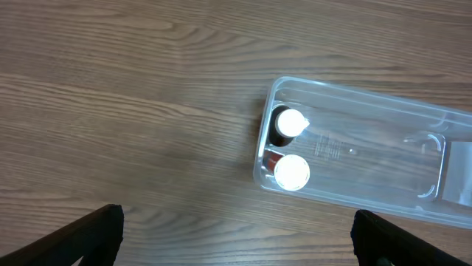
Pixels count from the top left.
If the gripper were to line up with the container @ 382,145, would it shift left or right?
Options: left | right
right
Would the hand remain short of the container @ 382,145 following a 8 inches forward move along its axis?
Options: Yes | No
Yes
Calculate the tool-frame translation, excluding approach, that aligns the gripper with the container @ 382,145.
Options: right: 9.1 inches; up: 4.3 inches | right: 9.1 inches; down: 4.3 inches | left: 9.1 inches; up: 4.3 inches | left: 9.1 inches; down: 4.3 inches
right: 9.1 inches; down: 4.3 inches
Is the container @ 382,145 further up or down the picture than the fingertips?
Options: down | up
up
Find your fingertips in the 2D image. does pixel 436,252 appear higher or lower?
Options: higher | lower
lower
